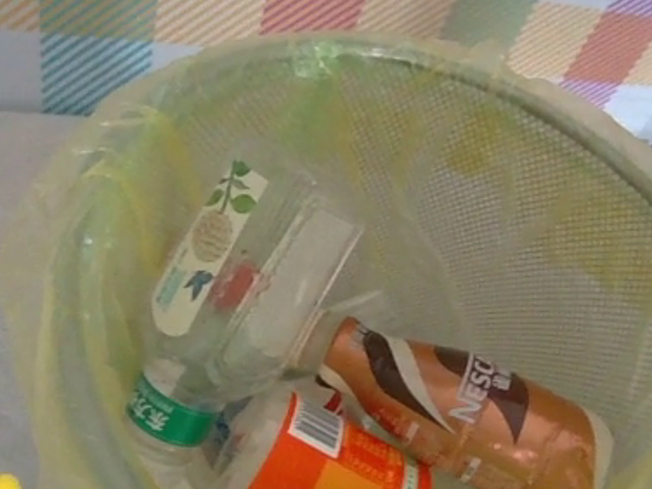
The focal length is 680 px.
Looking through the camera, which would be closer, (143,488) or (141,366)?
(143,488)

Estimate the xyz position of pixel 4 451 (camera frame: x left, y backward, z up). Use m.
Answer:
(0.197, -0.424, -0.127)

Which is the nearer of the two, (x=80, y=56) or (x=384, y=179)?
(x=384, y=179)

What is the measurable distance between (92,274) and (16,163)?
0.409 meters

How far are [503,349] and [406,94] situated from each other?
15.7 cm

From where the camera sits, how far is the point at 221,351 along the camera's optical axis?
0.926ft

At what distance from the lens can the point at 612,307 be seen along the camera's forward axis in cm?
32.1

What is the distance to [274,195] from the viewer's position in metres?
0.273

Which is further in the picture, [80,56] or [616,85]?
[616,85]

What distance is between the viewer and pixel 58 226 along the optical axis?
0.641ft

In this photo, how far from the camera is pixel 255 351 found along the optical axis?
0.281 metres

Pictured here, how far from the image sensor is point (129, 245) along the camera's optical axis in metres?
0.252

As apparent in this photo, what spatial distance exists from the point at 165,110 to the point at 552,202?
7.62 inches

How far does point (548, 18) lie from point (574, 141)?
409mm

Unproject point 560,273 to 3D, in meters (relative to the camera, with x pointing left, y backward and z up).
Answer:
(-0.121, -0.343, -0.015)

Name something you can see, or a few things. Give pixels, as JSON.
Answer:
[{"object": "green band", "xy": [172, 415]}]

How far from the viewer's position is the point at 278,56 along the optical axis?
28.1 cm

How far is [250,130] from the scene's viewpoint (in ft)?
0.976
